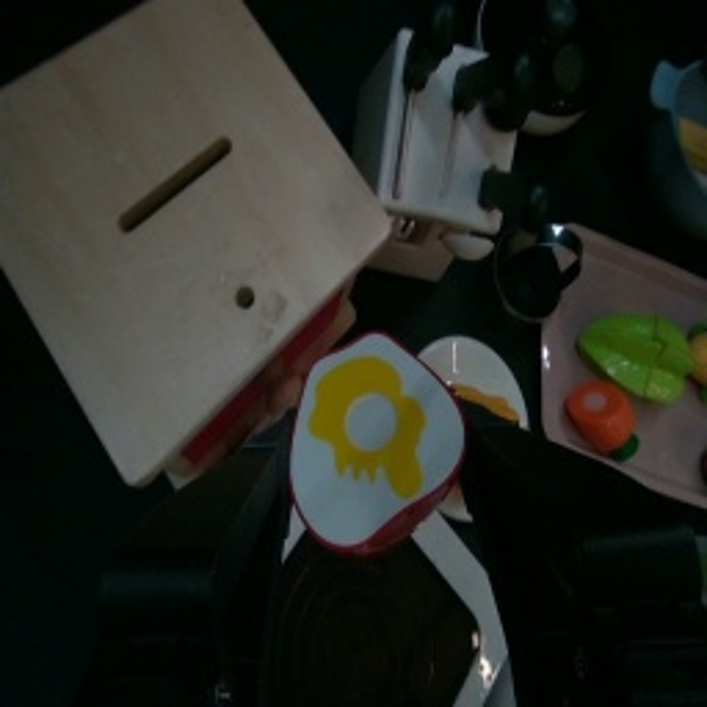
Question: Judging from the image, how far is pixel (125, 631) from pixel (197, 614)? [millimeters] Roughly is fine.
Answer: 12 millimeters

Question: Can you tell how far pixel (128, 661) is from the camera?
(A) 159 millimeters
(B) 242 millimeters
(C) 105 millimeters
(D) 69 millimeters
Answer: D

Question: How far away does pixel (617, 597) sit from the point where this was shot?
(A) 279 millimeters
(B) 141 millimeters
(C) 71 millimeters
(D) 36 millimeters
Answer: C

